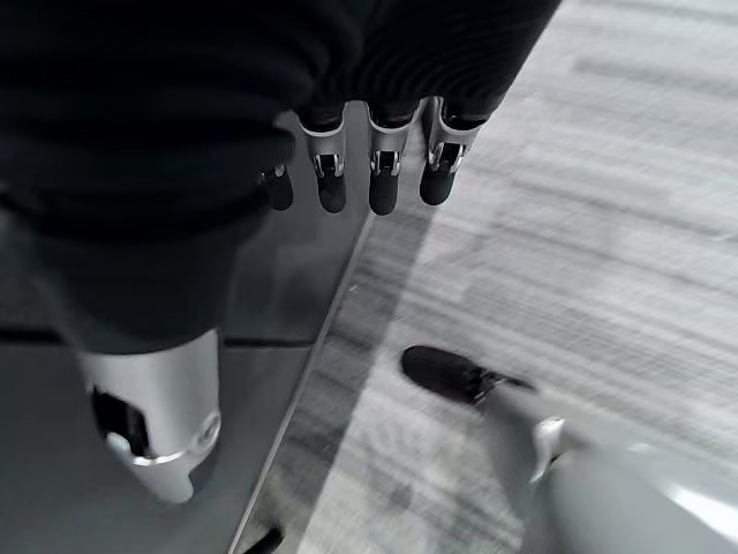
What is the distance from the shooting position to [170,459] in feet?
0.292

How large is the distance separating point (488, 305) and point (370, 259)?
8.15 inches

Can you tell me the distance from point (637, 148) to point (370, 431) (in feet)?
1.904

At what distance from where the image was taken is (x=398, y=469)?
0.559m

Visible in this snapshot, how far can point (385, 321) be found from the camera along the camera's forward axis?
0.603 metres

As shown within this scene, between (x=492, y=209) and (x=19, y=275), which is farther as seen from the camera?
(x=492, y=209)

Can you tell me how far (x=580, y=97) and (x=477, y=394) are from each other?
1.591 feet

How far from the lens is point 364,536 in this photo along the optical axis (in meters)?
0.559

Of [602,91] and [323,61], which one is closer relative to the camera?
[323,61]

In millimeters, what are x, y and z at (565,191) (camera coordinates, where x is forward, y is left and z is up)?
(550, -324, 154)

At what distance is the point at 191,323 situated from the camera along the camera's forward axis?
0.256 ft

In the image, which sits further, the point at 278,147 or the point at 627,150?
the point at 627,150

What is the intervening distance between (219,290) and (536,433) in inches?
10.80

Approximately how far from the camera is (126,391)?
7.5 centimetres

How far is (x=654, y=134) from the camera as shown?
52.5 centimetres

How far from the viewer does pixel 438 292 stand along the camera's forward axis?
0.583 m

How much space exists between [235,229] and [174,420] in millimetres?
47

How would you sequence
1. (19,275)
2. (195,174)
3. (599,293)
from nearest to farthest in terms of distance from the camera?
(195,174)
(19,275)
(599,293)

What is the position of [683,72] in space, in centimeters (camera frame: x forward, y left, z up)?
(52.7, -49.0, 32.6)

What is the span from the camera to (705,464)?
0.444 m

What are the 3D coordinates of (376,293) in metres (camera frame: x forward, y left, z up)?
(0.618, -0.044, 0.000)

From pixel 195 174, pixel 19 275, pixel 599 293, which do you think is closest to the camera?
pixel 195 174

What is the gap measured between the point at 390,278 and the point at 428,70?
0.543 metres
